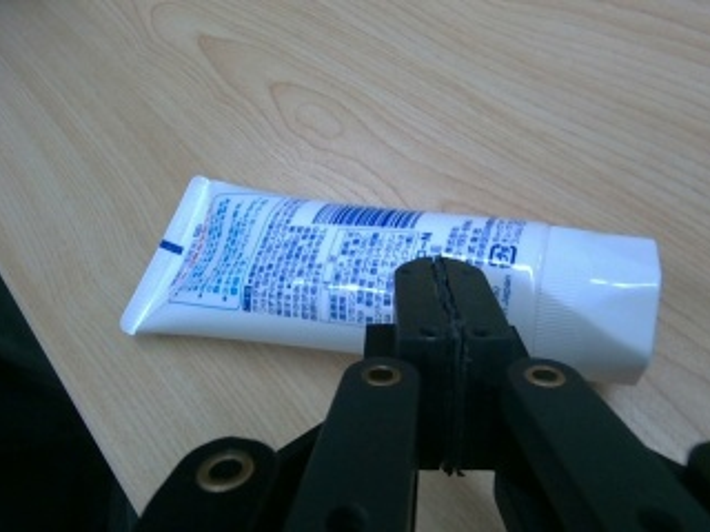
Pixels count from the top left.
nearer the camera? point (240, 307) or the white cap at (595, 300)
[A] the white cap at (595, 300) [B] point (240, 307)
A

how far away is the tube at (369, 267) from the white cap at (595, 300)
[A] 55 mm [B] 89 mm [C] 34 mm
A

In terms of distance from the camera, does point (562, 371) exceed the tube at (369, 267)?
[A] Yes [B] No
B

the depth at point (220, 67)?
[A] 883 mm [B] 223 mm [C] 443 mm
B

